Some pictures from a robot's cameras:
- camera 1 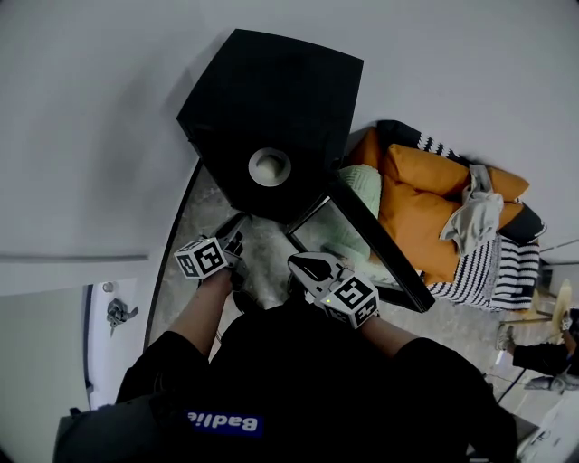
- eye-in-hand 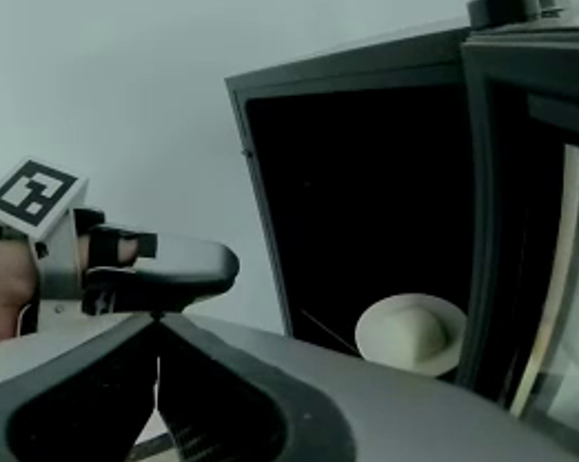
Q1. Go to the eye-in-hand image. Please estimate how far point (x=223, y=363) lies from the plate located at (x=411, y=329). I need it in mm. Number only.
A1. 424

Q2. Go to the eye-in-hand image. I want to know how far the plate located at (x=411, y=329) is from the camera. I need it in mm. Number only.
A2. 459

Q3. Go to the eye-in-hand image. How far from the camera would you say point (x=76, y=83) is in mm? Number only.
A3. 558

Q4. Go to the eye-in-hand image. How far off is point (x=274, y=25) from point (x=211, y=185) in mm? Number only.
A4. 439

